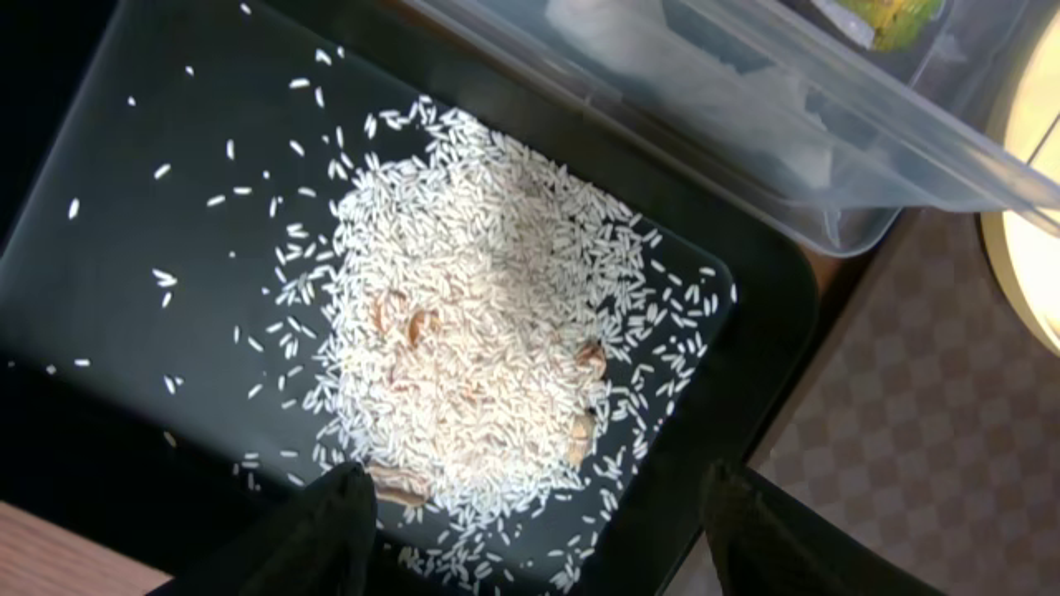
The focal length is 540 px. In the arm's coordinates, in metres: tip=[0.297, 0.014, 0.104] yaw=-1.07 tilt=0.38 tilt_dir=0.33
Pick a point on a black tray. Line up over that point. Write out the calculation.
Black tray: at (60, 325)
Spot straight below the gripper: (511, 366)
Error right in the picture ≈ -0.167 m
Error up in the picture ≈ 0.014 m
Picture right, in the arm's axes = (cos(yaw), sin(yaw)) = (cos(-1.07), sin(-1.07)) = (0.480, -0.877)
Picture up, in the arm's axes = (-sin(yaw), cos(yaw)) = (0.877, 0.480)
Move = error right × picture right + error up × picture up = -0.167 × (0.480, -0.877) + 0.014 × (0.877, 0.480) = (-0.068, 0.153) m
Target = tip + move = (0.297, 0.014) + (-0.068, 0.153) = (0.229, 0.167) m
Length of the move = √((-0.068)² + 0.153²) = 0.167 m
Lined up before moving (within 0.02 m)? 0.167 ≥ 0.02, so no
